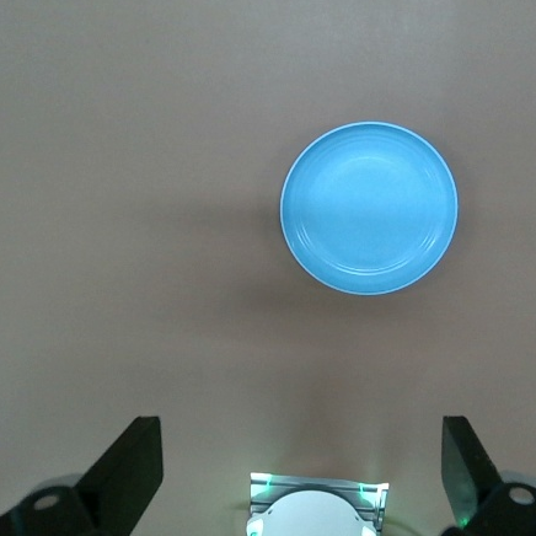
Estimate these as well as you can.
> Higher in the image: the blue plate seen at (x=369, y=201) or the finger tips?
the blue plate seen at (x=369, y=201)
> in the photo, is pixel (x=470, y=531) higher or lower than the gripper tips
lower
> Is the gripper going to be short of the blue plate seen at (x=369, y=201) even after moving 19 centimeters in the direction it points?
yes
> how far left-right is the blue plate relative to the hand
right 5.1 centimeters
